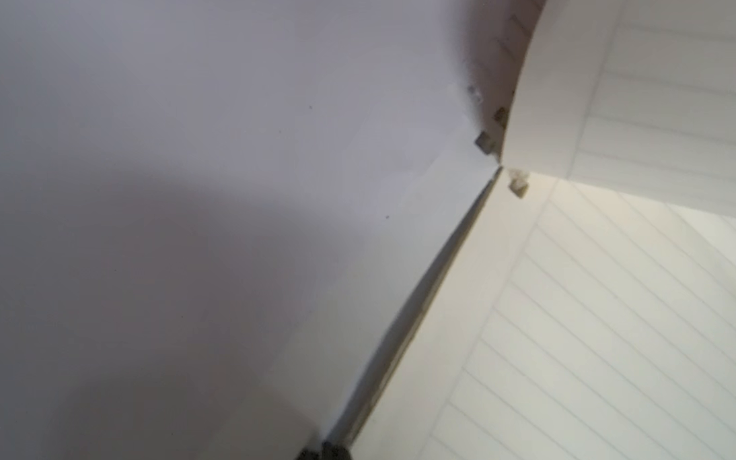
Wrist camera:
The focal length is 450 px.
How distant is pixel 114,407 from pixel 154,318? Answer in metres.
0.016 metres or so.

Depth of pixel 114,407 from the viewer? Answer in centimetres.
About 7.7 centimetres.

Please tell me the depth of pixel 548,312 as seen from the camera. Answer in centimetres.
Estimated at 12.3 centimetres.

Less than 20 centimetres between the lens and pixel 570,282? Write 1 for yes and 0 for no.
1

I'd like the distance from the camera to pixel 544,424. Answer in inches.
It's roughly 4.7 inches from the lens.

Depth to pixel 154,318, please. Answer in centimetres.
The camera is 8.2 centimetres from pixel 154,318.

